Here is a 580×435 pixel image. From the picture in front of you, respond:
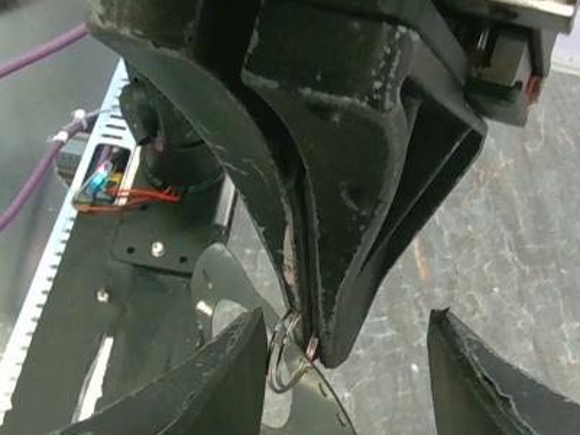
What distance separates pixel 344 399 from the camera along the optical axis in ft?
1.495

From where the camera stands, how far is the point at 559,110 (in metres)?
0.642

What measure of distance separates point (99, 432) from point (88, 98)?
0.535 metres

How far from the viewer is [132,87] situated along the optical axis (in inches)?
16.83

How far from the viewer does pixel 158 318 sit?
1.546ft

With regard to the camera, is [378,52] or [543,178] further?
[543,178]

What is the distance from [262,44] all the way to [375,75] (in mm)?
18

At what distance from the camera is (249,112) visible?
11.1 centimetres

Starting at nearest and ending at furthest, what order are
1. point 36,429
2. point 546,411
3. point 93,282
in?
point 546,411
point 36,429
point 93,282

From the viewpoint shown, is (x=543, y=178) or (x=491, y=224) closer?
(x=491, y=224)

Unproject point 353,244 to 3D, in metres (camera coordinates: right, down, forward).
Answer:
(0.014, 0.006, 0.137)

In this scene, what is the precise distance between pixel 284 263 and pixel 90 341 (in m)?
0.340

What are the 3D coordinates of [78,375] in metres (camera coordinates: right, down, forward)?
(-0.144, 0.109, 0.442)

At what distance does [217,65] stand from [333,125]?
2.0 cm

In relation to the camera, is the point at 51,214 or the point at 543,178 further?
the point at 543,178

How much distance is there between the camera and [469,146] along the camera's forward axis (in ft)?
0.553

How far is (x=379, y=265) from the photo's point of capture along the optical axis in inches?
6.75

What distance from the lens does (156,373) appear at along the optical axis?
45.0 centimetres

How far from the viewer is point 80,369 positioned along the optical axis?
444mm

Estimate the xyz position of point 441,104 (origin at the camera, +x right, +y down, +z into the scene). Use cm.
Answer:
(2.8, -2.1, 11.5)

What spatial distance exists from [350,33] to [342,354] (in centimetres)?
11.4

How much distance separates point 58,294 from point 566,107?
20.64 inches

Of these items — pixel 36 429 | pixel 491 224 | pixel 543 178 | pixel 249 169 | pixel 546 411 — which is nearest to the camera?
pixel 546 411
